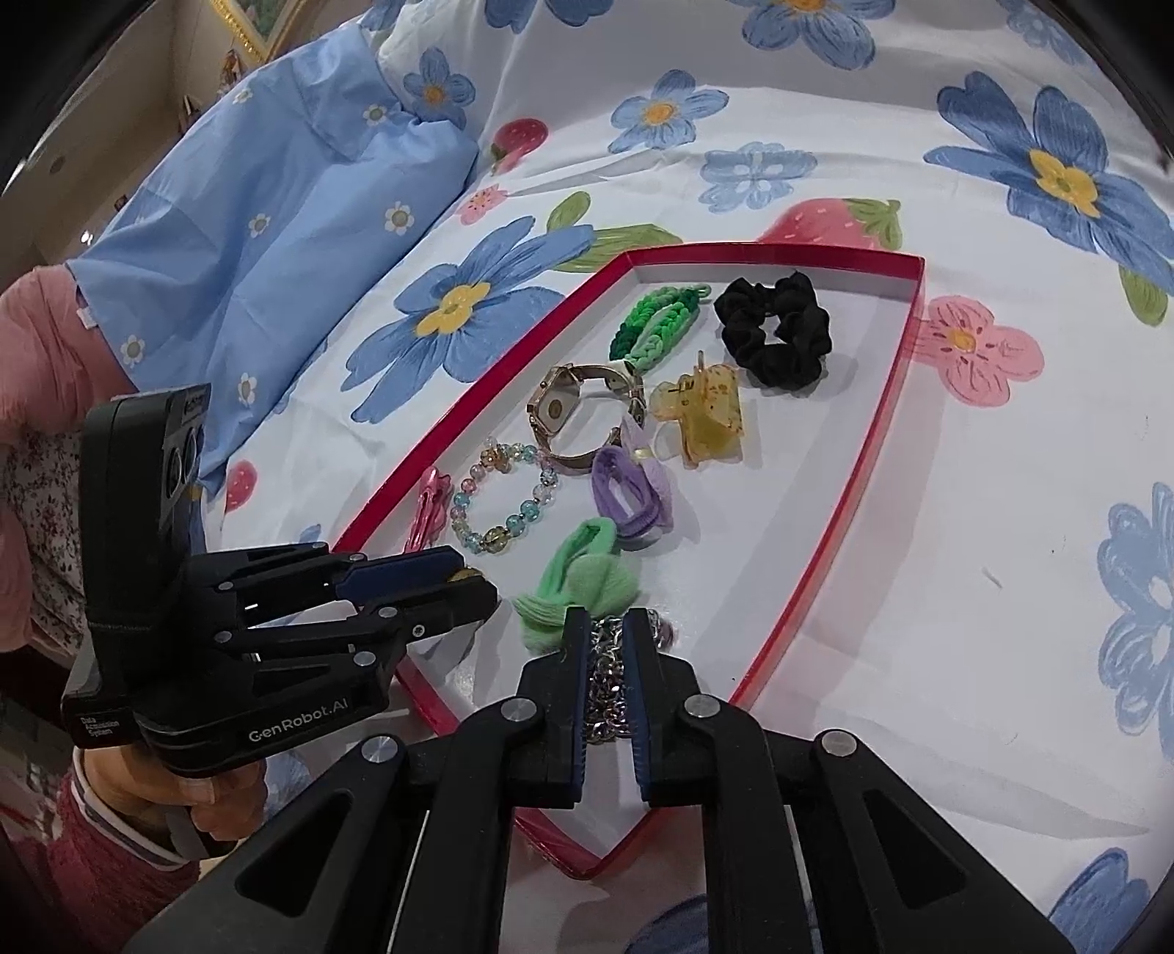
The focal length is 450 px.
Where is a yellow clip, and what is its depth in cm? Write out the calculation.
Position in the image: (703, 402)
Opposite edges: (683, 375), (736, 455)
Span in the image = sqrt((736 - 683)**2 + (455 - 375)**2) = 96 px
Physical span ~ 3.9 cm
Depth = focal length * physical span / span in the image = 450 * 3.9 / 96 = 18.3 cm
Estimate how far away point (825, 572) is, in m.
0.127
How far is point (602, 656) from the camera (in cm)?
13.6
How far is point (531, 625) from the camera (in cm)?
15.5
